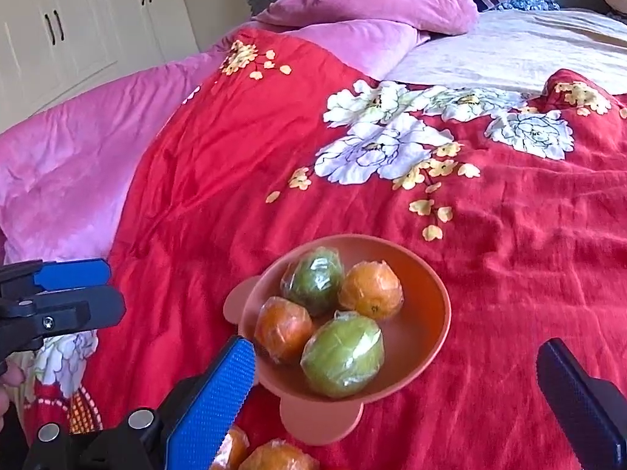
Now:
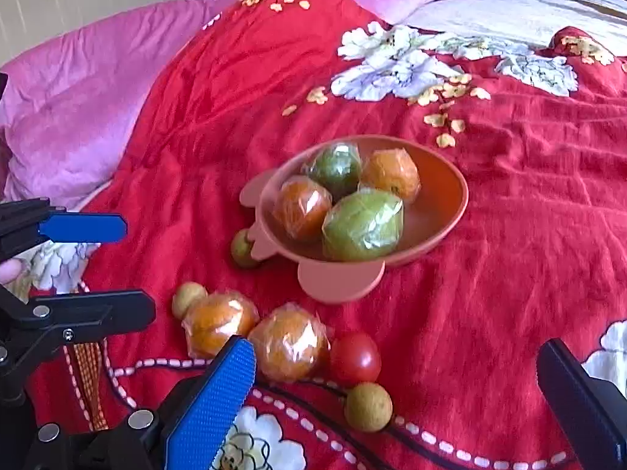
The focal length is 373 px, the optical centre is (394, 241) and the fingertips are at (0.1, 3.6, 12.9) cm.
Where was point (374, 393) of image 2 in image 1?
out of view
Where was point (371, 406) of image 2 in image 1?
out of view
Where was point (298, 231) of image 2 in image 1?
[280, 357]
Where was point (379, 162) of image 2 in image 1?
[356, 282]
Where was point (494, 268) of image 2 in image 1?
[476, 400]
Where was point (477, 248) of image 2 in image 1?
[460, 375]
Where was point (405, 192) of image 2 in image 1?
[387, 310]
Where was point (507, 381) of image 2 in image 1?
out of view
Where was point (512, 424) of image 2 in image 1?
out of view
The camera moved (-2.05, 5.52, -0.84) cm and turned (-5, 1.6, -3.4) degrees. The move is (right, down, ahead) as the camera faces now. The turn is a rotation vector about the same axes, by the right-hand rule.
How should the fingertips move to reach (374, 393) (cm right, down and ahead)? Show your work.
Same point in image 1: out of view, so can't triangulate
Estimated depth ≈ 15.7 cm
Right of the camera ≈ -0.9 cm
Down from the camera ≈ 6.8 cm
Offset = (right, down, depth) - fingertips = (-0.9, 6.8, 15.7) - (0.1, 3.6, 12.9) = (-1.0, 3.2, 2.8) cm
Is that point where the fingertips would close? no
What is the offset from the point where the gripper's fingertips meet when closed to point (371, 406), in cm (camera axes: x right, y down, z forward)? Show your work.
Same point in image 1: out of view, so can't triangulate
Estimated depth ≈ 15.3 cm
Right of the camera ≈ -1.0 cm
Down from the camera ≈ 7.3 cm
Offset = (right, down, depth) - fingertips = (-1.0, 7.3, 15.3) - (0.1, 3.6, 12.9) = (-1.1, 3.7, 2.4) cm
Is that point where the fingertips would close? no
